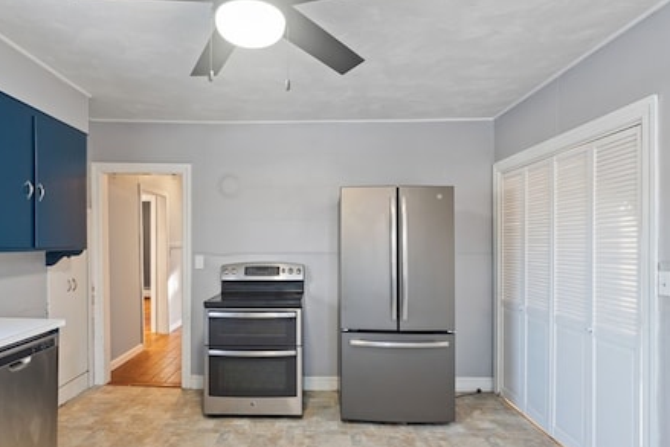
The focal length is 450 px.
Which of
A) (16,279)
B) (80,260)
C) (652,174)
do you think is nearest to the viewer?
(652,174)

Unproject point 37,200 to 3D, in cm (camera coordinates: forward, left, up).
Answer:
(266, 183, 14)

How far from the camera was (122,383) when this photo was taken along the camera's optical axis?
405 cm

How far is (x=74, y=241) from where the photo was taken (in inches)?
121

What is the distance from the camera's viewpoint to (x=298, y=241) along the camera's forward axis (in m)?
4.16

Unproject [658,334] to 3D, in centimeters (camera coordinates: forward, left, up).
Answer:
(224, -151, -53)

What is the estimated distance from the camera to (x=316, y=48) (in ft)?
6.48

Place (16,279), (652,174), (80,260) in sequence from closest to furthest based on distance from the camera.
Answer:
(652,174)
(16,279)
(80,260)

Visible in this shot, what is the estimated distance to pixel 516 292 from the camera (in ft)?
12.3

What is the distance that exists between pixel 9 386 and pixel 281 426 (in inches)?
74.7

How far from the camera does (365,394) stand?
3.33 meters

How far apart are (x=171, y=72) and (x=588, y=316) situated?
3009mm

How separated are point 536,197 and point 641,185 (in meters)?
1.11

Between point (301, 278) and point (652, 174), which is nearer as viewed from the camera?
point (652, 174)

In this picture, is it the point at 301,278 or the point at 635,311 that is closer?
the point at 635,311

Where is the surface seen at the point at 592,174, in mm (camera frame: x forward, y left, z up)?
(2783, -1485, 276)

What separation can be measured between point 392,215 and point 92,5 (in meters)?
2.25

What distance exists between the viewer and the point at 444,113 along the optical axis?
4.06 metres

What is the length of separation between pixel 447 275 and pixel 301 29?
2165 mm

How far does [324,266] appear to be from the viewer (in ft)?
13.6

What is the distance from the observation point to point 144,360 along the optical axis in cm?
484

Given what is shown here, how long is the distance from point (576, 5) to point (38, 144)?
9.89ft

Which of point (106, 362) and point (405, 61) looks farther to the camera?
point (106, 362)
